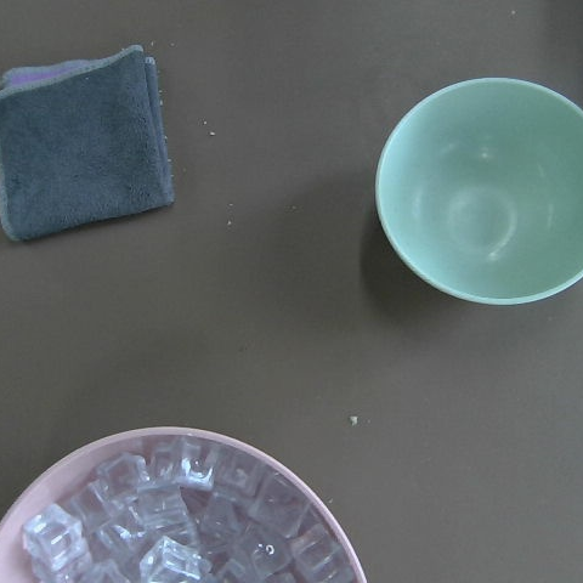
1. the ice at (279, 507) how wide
Just about 1.0 inches.
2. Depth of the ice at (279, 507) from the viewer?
It's 11.0 inches away.
